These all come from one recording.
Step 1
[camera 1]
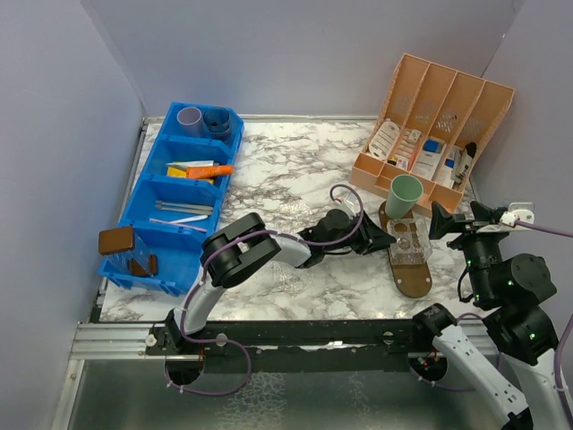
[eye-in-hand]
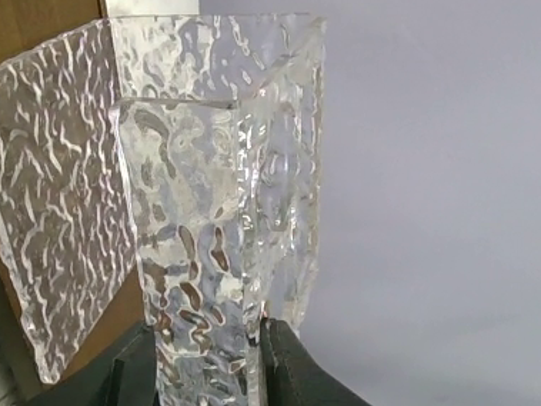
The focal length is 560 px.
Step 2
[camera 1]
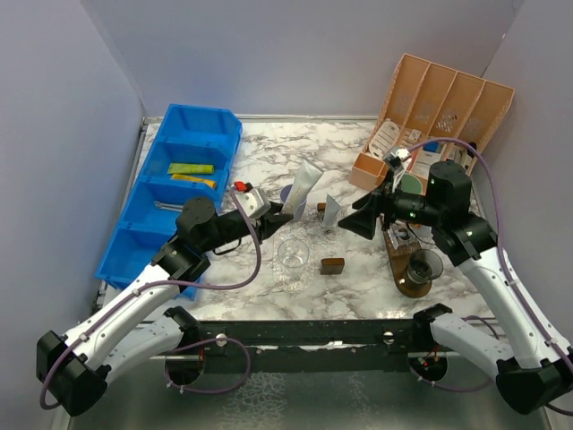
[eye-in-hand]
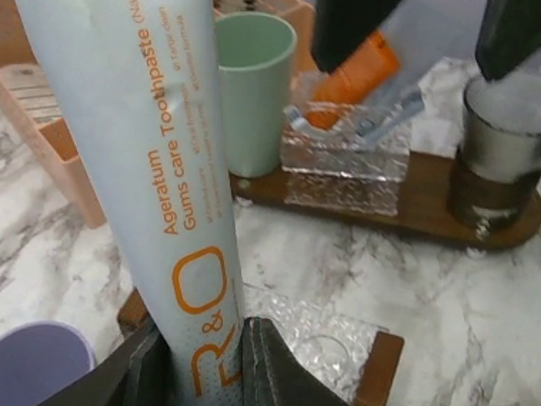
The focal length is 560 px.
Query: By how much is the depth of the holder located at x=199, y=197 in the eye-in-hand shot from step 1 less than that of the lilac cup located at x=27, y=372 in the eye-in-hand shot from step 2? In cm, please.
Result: 23
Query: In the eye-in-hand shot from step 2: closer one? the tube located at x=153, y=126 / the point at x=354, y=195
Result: tube located at x=153, y=126
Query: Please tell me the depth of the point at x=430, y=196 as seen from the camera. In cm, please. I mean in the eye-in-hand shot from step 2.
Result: 52
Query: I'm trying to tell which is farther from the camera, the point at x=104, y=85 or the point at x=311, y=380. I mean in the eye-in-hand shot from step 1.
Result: point at x=104, y=85
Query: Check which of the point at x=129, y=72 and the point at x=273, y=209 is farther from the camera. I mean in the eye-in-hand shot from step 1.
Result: point at x=129, y=72
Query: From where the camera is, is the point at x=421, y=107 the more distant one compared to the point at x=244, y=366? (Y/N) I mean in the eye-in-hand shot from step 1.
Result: Y
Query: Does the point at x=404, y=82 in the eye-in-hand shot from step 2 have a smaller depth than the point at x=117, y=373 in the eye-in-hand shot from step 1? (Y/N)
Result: N
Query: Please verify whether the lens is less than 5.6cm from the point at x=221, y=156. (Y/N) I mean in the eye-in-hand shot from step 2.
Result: N
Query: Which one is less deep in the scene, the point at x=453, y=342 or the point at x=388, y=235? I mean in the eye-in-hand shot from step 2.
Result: point at x=453, y=342
